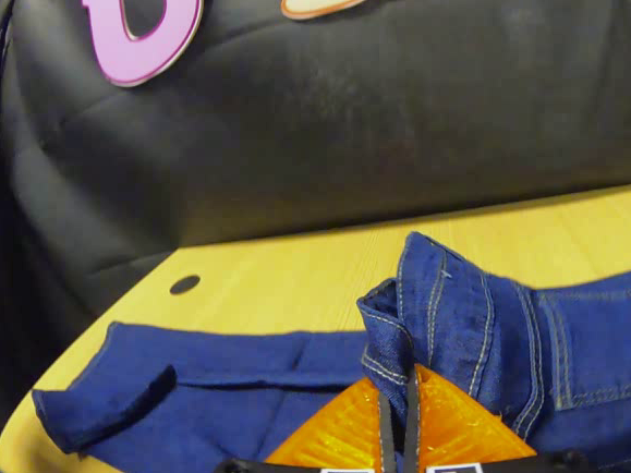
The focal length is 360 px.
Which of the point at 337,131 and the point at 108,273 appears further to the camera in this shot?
the point at 108,273

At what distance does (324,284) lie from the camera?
0.41 metres

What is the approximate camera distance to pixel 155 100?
1.564ft

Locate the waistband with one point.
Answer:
(397, 318)

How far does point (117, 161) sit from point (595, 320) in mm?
750

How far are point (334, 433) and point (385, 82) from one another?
0.41m

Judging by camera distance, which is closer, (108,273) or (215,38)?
(215,38)

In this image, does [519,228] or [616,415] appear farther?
[519,228]

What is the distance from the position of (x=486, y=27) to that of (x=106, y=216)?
79.4 cm

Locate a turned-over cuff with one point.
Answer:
(102,400)

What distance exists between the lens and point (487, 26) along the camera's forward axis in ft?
1.00

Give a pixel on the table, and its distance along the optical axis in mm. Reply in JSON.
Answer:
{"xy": [310, 275], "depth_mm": 448}

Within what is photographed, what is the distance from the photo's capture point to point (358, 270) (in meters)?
0.42

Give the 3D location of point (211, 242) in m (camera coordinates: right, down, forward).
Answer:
(-0.199, 0.015, 0.646)

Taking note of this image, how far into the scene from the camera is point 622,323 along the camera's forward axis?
0.540ft

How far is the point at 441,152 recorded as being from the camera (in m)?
0.42

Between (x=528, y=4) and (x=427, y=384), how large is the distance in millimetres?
460

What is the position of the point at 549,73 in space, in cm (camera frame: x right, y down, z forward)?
(27.5, -22.9, 31.0)

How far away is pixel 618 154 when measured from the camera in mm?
331

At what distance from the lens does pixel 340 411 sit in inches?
4.29
